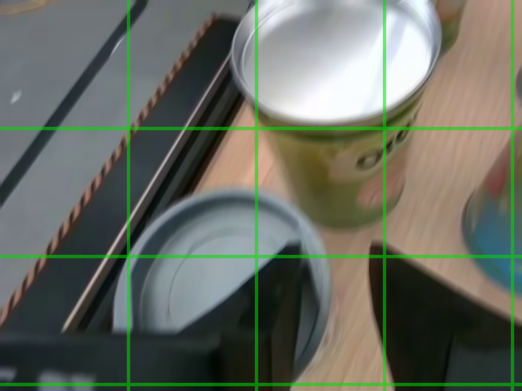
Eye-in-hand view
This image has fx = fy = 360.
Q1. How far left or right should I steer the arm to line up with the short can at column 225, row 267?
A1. Left: 3 centimeters

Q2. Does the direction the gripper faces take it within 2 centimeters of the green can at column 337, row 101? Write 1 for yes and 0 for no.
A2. 0

